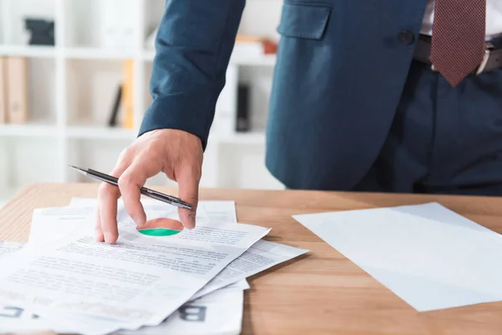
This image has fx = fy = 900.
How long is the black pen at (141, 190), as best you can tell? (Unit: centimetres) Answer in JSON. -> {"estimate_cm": 14.8}
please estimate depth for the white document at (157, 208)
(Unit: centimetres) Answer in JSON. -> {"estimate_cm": 109.2}
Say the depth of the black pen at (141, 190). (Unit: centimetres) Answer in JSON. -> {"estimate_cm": 102.8}
